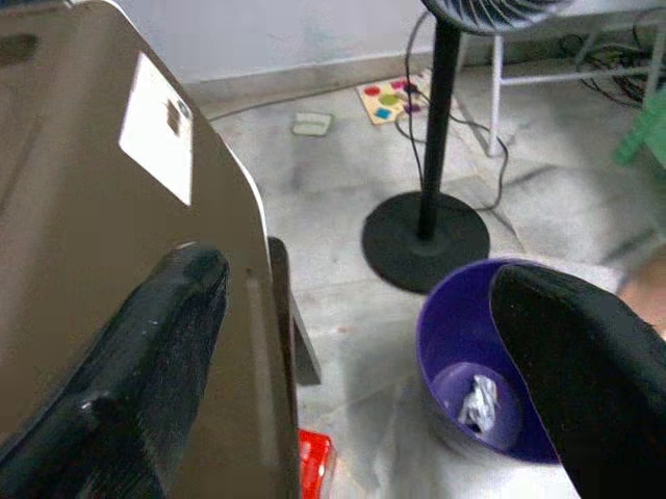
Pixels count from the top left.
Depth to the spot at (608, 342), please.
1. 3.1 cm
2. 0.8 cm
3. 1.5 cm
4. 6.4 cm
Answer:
4
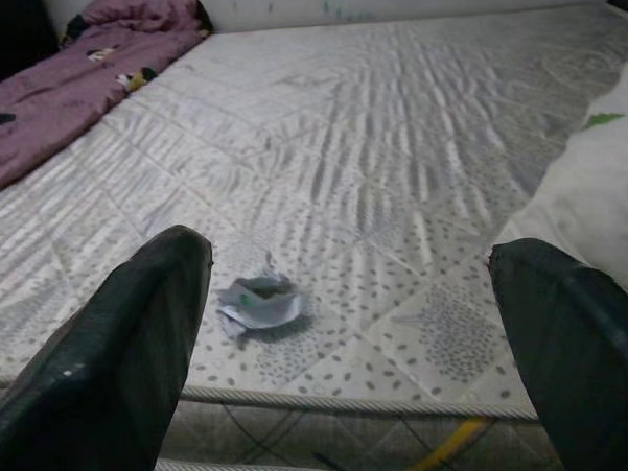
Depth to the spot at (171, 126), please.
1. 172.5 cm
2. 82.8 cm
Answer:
2
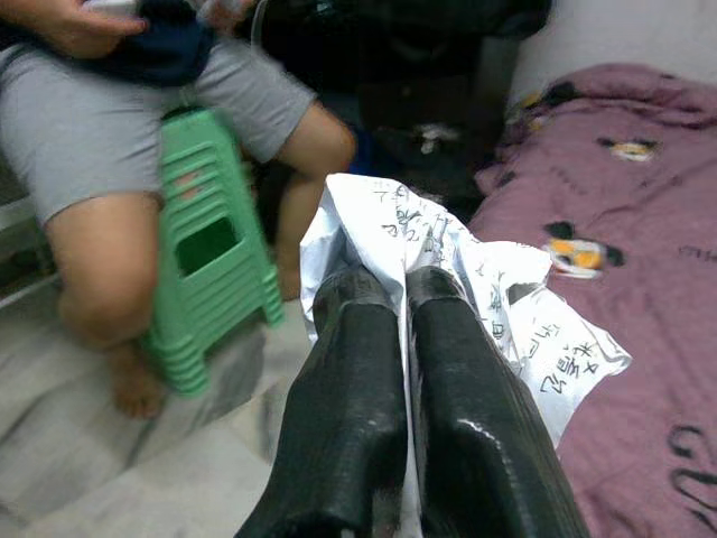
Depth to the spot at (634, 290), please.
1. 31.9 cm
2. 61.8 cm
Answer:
2
